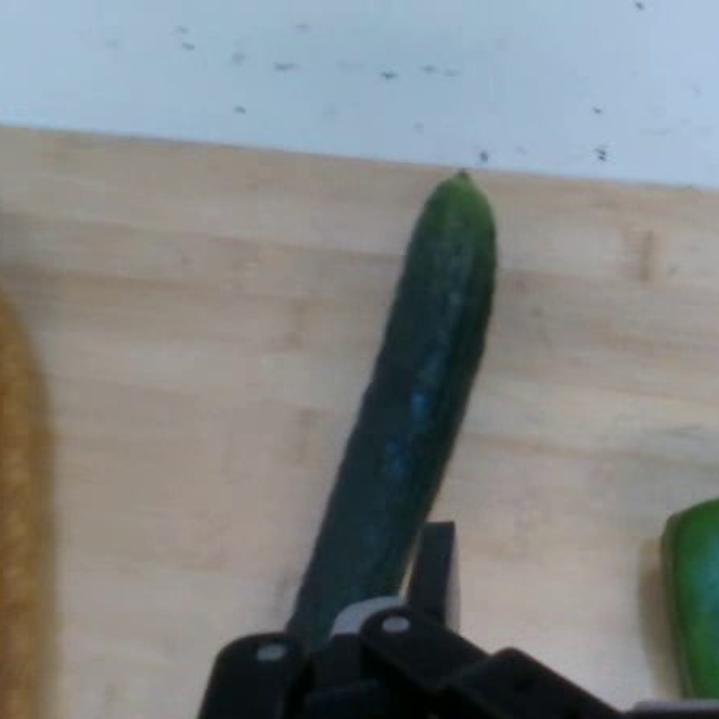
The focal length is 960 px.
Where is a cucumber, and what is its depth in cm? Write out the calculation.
Position in the image: (404, 431)
Edges: (362, 401), (456, 431)
Span in the image = √((456 − 362)² + (431 − 401)²) = 99 px
True span ≈ 3.7 cm
Distance = focal length × true span / span in the image = 960 × 3.7 / 99 = 35.9 cm
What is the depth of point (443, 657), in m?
0.12
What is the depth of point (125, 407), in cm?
41.0
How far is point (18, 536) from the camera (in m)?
0.38
